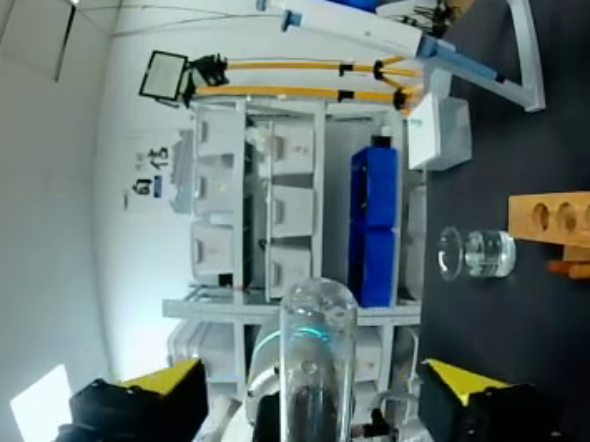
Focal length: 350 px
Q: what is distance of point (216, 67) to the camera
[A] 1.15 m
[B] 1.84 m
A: [B] 1.84 m
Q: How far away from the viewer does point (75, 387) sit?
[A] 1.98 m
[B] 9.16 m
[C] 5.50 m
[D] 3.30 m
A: [A] 1.98 m
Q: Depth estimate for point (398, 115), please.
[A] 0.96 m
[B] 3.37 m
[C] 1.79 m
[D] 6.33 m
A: [C] 1.79 m
